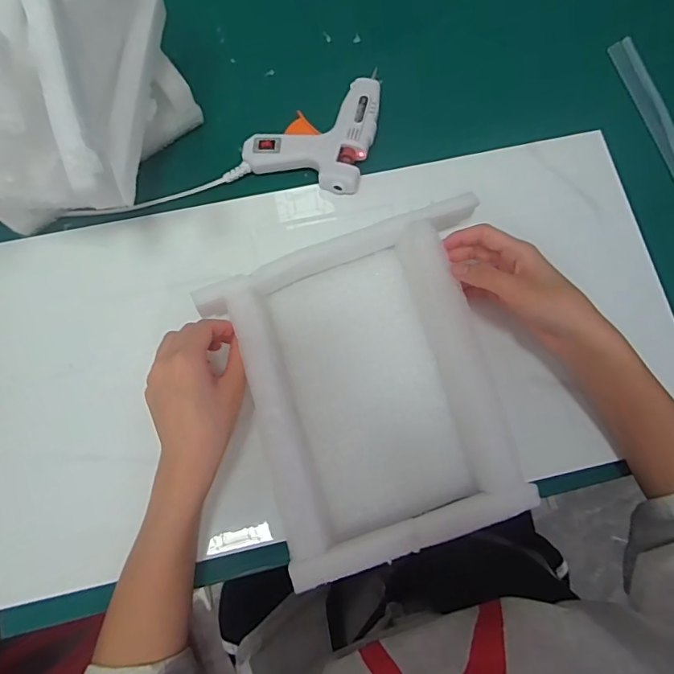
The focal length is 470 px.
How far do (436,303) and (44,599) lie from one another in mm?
380

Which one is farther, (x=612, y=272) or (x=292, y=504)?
(x=612, y=272)

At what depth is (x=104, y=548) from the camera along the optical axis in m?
0.379

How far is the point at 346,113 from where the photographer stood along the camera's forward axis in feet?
1.418

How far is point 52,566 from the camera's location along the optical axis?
14.40 inches

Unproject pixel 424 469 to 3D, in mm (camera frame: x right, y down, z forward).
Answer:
(66, 101, 356)

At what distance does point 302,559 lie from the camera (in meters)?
0.304

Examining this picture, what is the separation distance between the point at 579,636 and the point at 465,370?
0.570 feet

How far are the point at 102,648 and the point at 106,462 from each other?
133mm

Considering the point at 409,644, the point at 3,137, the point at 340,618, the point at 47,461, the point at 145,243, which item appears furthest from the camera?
the point at 340,618

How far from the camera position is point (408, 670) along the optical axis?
0.294 m

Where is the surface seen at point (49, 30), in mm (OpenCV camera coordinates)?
(-146, -156, 238)

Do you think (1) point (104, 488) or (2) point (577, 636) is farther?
(1) point (104, 488)

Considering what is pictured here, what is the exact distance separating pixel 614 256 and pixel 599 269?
1.8 cm

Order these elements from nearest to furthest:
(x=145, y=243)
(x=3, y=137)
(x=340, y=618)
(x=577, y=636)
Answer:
(x=3, y=137) < (x=577, y=636) < (x=145, y=243) < (x=340, y=618)

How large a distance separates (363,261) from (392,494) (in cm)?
19.0

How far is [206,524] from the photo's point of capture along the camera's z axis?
1.202 feet

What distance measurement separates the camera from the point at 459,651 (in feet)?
0.975

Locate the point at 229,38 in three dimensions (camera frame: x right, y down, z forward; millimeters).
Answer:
(-111, -309, 482)

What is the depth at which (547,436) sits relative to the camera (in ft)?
1.341

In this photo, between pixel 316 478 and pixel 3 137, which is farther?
pixel 316 478

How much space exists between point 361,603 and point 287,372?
0.881ft

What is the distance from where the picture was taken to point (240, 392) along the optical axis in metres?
0.340
